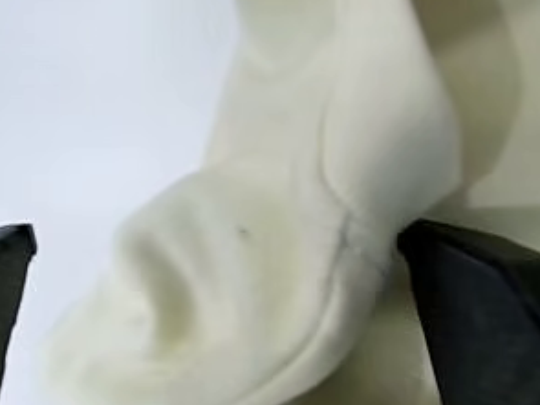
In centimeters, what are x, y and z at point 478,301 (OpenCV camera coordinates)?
(2.6, 1.3, 7.0)

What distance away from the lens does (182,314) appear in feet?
0.35

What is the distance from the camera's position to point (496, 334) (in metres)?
0.07

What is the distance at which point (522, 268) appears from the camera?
0.07 m

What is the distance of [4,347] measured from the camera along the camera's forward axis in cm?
8.7

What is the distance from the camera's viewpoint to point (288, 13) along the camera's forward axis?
107 millimetres

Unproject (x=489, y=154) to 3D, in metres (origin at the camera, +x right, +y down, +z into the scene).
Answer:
(0.035, -0.007, 0.089)

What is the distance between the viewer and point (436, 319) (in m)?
0.08

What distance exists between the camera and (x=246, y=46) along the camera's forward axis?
116mm

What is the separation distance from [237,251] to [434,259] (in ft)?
0.12

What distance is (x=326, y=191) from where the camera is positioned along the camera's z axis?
0.09 meters

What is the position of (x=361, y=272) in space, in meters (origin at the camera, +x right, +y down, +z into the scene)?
(0.014, 0.010, 0.082)

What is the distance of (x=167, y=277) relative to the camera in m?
0.11
